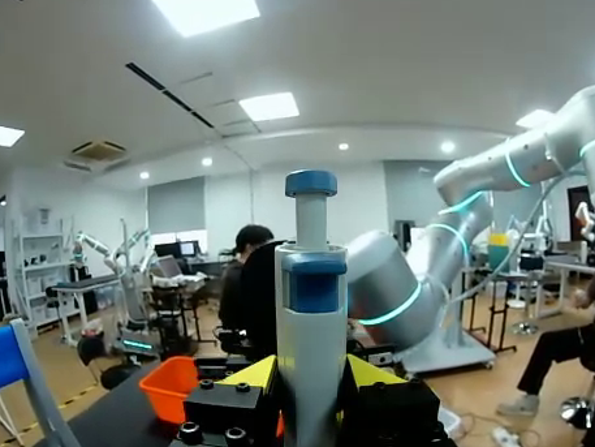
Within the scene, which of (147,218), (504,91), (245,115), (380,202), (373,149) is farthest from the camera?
(147,218)

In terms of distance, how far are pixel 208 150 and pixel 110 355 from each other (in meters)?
3.166

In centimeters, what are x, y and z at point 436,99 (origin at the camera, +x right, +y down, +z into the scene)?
(159.4, -150.1, 272.2)

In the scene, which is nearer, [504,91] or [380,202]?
[504,91]

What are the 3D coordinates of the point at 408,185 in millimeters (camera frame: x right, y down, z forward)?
(2178, -788, 5161)

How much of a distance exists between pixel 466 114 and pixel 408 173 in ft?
7.471

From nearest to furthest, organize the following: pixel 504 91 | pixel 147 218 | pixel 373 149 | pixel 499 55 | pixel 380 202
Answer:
pixel 499 55 < pixel 504 91 < pixel 373 149 < pixel 380 202 < pixel 147 218

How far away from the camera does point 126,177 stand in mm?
4785

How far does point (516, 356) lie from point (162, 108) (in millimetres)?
4317

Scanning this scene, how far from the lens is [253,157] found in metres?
4.731

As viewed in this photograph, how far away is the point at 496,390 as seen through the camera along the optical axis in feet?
4.153

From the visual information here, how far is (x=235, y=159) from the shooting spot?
4.791m

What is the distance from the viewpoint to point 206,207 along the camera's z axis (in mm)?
5676

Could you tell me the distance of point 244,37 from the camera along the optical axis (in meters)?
1.751

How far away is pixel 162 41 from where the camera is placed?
1.573 meters

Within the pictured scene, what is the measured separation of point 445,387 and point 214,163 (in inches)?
188.32

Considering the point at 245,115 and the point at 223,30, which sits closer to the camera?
the point at 223,30

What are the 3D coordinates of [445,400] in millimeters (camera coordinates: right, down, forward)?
(965, 1125, 1329)

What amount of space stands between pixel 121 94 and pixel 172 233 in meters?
4.092

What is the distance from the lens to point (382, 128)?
3574 mm

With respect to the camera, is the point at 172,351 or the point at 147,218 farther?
the point at 147,218

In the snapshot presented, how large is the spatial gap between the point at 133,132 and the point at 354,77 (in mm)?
2770

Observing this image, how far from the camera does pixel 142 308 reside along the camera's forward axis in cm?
251.1
